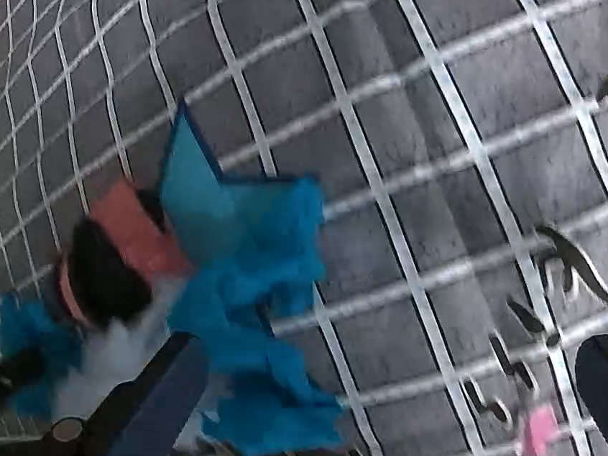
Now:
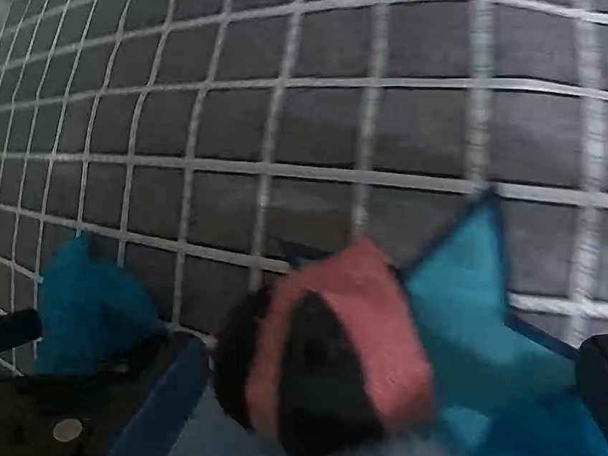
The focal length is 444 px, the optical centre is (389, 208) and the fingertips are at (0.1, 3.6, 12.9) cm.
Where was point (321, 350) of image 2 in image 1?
[91, 262]
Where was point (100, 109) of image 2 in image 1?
out of view
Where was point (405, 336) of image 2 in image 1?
[149, 227]
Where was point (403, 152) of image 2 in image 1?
[133, 113]
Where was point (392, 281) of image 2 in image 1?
[137, 198]
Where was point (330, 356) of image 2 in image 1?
[99, 263]
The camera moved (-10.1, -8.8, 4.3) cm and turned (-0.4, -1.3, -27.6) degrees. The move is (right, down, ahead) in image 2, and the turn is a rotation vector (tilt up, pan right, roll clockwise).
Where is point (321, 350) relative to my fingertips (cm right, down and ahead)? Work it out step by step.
In image 1: (91, 262)
Lens distortion: too large to triangulate
Estimated depth ~ 12.2 cm
Right of the camera ~ -2.0 cm
Down from the camera ~ 4.1 cm
From the fingertips = (right, down, depth) - fingertips = (-2.0, 4.1, 12.2) - (0.1, 3.6, 12.9) = (-2.1, 0.5, -0.7) cm
If I closed now, would that point be between the fingertips? maybe
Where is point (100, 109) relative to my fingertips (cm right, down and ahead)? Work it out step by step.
In image 1: out of view, so can't triangulate
Estimated depth ~ 21.4 cm
Right of the camera ~ -16.8 cm
Down from the camera ~ -5.7 cm
From the fingertips = (right, down, depth) - fingertips = (-16.8, -5.7, 21.4) - (0.1, 3.6, 12.9) = (-16.9, -9.3, 8.5) cm
If I closed now, would that point be between the fingertips? no
